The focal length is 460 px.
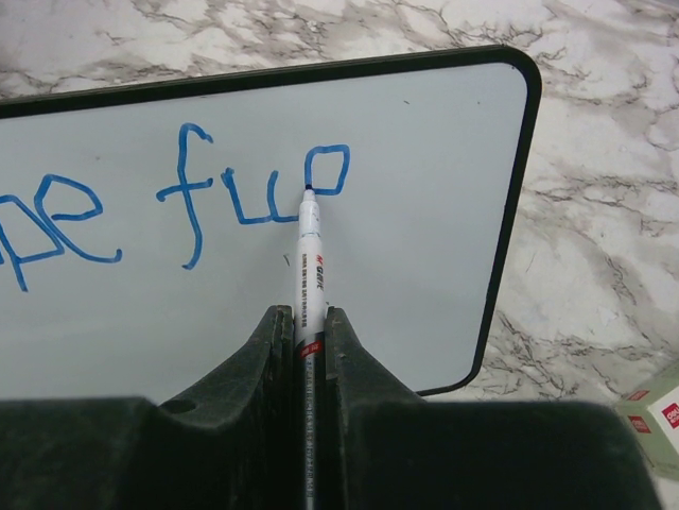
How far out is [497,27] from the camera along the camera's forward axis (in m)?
0.423

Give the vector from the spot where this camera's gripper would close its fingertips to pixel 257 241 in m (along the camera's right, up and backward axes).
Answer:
(-0.027, 0.026, -0.053)

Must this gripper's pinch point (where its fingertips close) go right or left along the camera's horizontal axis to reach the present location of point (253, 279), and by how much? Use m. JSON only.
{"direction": "left", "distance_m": 0.032}

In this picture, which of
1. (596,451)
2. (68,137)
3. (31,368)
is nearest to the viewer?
(596,451)

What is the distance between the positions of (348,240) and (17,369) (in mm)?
182

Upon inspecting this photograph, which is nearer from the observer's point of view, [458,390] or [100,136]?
[100,136]

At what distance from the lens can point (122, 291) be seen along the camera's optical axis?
20.8 cm

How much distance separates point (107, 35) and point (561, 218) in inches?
16.08

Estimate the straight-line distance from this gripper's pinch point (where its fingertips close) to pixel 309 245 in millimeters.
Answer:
27

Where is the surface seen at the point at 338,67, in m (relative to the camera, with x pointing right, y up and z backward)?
(0.000, 0.067, -0.164)

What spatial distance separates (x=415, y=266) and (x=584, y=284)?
206 mm

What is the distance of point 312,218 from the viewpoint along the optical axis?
17.4 cm

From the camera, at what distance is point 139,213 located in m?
0.185

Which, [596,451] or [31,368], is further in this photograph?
[31,368]

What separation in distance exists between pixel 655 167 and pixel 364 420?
0.459 metres

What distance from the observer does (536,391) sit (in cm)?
33.4

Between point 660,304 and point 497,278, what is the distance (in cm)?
21.1

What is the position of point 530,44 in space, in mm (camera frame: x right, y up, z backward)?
(174, 192, -421)

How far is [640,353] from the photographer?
34.8 cm

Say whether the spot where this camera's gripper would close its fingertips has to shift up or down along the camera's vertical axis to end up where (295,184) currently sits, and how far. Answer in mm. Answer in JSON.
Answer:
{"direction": "up", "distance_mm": 49}

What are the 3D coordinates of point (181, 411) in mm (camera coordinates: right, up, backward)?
(-22, -22, -64)

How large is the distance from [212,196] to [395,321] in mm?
118

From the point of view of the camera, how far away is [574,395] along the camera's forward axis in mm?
335

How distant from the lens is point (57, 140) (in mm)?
163

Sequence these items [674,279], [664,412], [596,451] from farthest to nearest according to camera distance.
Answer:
[674,279] > [664,412] > [596,451]

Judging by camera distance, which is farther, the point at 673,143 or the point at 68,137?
the point at 673,143

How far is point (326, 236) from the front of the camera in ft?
0.675
